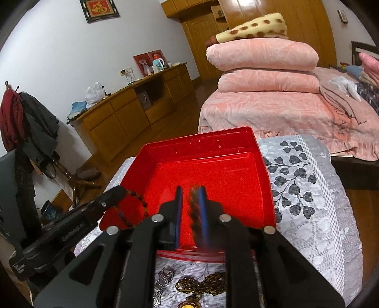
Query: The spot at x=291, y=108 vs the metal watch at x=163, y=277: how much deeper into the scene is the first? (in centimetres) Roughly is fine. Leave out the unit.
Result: 36
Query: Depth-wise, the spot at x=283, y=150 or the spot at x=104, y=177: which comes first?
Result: spot at x=283, y=150
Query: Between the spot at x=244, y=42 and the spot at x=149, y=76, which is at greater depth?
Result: spot at x=149, y=76
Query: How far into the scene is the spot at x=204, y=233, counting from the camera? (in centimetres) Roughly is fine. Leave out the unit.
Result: 7
